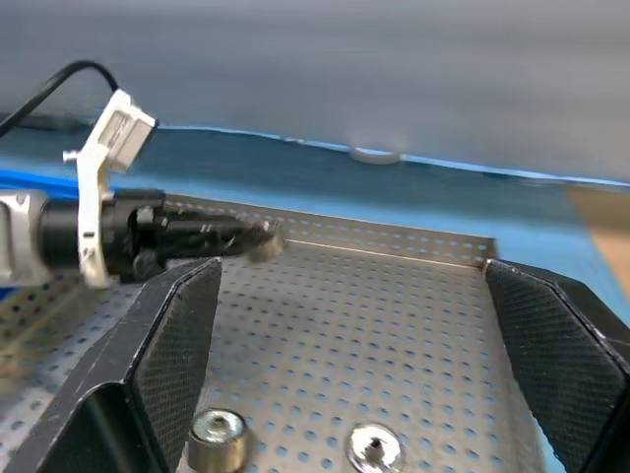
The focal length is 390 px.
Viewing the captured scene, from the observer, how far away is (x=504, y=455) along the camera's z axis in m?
0.240

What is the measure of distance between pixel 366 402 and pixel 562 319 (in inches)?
8.92

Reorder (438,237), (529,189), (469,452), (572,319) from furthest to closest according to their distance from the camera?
1. (529,189)
2. (438,237)
3. (469,452)
4. (572,319)

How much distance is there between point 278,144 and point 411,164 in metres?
0.246

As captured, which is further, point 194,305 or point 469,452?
point 469,452

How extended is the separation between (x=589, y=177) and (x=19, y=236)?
70.9 centimetres

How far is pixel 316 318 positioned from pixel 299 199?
0.228 metres

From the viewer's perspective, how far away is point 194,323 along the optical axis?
8.2cm

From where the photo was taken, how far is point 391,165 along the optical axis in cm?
63.1

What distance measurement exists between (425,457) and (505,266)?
19.9 cm

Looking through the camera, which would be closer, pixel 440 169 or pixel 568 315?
pixel 568 315

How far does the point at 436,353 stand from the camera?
310 millimetres

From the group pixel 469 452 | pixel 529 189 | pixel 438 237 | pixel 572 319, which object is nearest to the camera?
pixel 572 319

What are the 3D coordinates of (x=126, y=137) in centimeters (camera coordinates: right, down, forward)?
(-12.6, -6.9, 26.2)

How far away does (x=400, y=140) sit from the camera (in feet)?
2.126

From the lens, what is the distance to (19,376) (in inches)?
11.50

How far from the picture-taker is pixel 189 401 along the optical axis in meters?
0.077

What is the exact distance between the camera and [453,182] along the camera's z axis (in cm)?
57.2

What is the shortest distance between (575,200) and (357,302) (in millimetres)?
369

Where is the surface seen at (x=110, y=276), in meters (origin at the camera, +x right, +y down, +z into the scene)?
(-0.132, 0.025, 0.253)

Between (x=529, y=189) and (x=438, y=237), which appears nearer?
(x=438, y=237)

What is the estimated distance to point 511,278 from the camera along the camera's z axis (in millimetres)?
90

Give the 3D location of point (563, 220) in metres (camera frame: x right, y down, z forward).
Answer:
(0.311, -0.022, 0.477)
